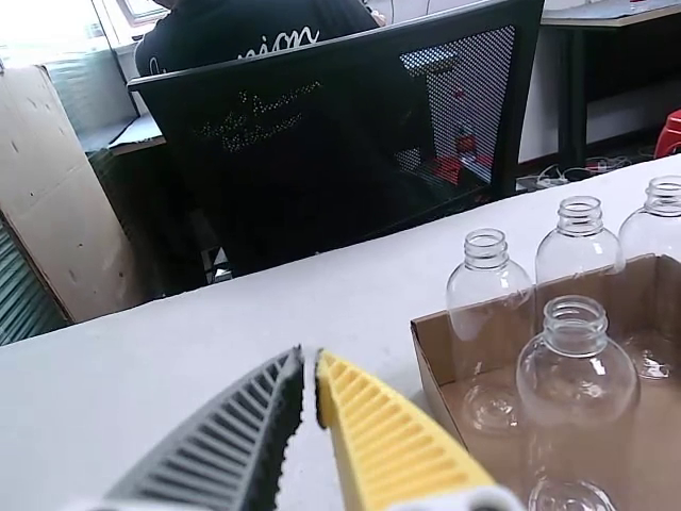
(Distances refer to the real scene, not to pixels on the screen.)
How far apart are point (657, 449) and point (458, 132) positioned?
1.789 ft

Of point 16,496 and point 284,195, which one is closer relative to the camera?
point 16,496

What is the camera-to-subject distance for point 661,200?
0.243 metres

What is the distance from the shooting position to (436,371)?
0.306m

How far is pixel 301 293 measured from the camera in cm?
47.0

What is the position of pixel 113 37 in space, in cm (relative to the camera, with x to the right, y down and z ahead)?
(-115.7, -110.1, 243.0)

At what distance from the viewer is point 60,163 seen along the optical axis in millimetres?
1473

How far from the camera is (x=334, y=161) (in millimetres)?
693

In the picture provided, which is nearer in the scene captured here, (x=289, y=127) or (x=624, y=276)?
(x=624, y=276)

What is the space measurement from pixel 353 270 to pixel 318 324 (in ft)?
0.281

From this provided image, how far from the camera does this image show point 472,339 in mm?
252

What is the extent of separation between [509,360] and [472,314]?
0.044m

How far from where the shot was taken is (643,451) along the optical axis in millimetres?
243

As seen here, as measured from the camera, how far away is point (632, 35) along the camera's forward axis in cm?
216.7

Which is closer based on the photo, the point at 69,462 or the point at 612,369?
the point at 612,369

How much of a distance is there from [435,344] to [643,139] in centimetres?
274.5

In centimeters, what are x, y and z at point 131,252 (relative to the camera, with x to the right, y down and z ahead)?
(-83.0, -1.3, 189.0)

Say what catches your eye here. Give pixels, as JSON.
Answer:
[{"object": "black mesh-backed office chair", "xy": [350, 129]}]
